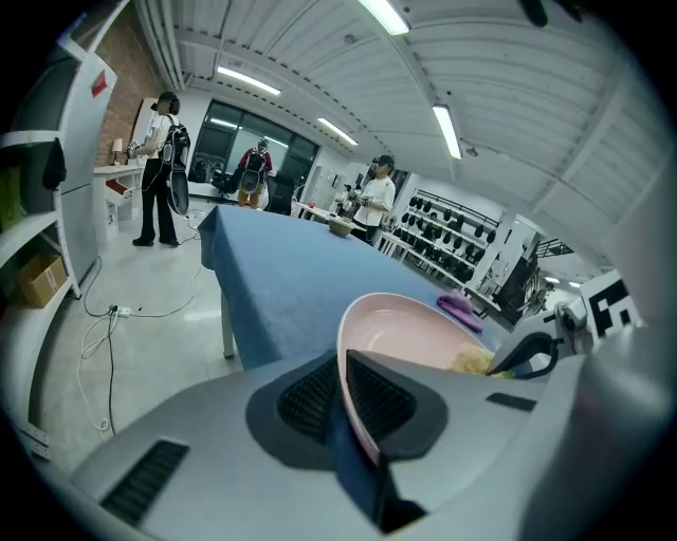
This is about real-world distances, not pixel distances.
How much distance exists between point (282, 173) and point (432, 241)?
10.010 feet

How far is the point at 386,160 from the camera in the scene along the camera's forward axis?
150.7cm

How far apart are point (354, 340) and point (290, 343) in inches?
2.34

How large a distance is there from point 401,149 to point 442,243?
238.4 centimetres

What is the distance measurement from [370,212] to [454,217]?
2.187m

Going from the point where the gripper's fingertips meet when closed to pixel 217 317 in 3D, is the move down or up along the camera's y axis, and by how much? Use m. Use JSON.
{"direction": "down", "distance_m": 0.267}

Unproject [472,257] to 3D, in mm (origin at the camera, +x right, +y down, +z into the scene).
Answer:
(2527, -246, 2465)

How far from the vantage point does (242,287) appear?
0.168m

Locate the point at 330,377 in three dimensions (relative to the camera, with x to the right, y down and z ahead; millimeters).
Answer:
(-5, 72, 94)

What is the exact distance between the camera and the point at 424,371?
7.1 cm

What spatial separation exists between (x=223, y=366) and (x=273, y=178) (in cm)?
238.6

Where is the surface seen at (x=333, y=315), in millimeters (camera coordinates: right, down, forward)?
(-5, 54, 186)

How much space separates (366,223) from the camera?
6.071 ft

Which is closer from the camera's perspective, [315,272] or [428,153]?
[315,272]

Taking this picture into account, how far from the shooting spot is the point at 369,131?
2.906m

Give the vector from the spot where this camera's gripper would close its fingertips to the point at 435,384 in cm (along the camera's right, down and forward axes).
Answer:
(3.6, -0.2, -5.4)

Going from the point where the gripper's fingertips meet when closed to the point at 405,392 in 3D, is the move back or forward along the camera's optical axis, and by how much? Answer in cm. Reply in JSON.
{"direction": "back", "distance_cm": 5.4}

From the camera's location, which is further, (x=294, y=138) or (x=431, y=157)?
(x=294, y=138)

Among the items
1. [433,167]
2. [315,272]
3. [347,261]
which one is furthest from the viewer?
[433,167]

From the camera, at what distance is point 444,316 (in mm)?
202

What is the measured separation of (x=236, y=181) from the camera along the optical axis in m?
3.233

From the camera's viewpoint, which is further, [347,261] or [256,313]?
[347,261]

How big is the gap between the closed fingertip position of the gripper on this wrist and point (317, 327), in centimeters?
5.6

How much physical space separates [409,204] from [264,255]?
12.276ft

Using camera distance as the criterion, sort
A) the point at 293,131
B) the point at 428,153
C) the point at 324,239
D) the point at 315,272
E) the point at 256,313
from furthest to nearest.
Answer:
the point at 293,131, the point at 428,153, the point at 324,239, the point at 315,272, the point at 256,313

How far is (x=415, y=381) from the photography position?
0.203 feet

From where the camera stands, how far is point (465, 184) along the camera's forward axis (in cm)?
281.5
